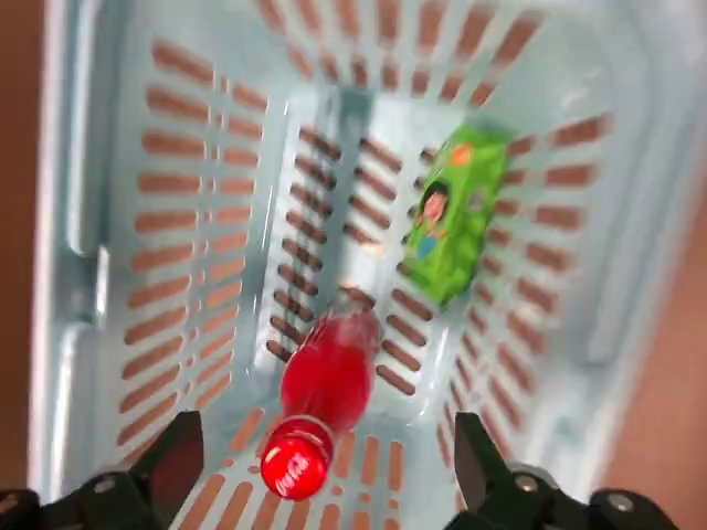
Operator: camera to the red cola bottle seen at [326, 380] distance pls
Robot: Its depth is about 7.9 in.
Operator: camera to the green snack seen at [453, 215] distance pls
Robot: Its depth is about 10.9 in.
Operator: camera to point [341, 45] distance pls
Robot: Its depth is about 9.1 in.
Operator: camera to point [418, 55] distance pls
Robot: Its depth is about 8.9 in.
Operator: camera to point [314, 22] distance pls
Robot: Its depth is about 8.3 in.
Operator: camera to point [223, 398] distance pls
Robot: Its depth is about 13.0 in.
